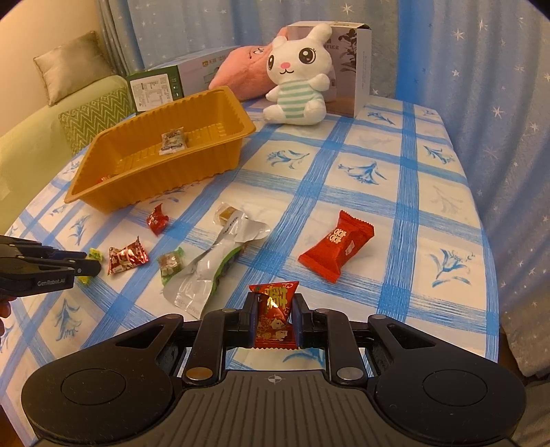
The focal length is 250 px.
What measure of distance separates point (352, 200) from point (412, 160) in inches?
5.77

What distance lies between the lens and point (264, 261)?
9.72 inches

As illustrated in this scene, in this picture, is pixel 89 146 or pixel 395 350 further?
pixel 89 146

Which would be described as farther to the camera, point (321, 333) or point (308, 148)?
point (308, 148)

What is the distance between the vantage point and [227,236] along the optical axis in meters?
0.24

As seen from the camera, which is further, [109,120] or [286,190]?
[109,120]

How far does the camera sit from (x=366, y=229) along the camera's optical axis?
220 mm

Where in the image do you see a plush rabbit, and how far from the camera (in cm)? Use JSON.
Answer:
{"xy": [299, 79], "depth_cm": 36.0}

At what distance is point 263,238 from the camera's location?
26.6 cm

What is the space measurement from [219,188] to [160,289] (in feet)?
0.50

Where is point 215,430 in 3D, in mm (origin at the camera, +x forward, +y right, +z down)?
(39, -12, 37)

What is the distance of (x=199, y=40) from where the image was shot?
747 millimetres

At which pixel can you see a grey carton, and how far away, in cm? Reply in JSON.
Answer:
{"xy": [347, 69], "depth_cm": 37.4}

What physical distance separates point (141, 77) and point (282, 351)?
659 millimetres

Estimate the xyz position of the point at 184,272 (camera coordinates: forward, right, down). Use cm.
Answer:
(22.4, -8.3, 3.2)

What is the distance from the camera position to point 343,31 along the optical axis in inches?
12.67

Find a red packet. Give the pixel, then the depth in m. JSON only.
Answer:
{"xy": [339, 246], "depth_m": 0.216}

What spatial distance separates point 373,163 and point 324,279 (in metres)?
0.20

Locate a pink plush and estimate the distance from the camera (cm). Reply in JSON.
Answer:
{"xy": [240, 75], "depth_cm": 46.1}

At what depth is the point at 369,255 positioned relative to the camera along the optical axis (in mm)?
238

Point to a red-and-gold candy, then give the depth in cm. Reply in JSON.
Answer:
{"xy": [275, 316], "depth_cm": 13.3}

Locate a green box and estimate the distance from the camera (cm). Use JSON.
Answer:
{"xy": [154, 87], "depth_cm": 49.3}

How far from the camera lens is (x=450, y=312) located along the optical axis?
0.611 feet
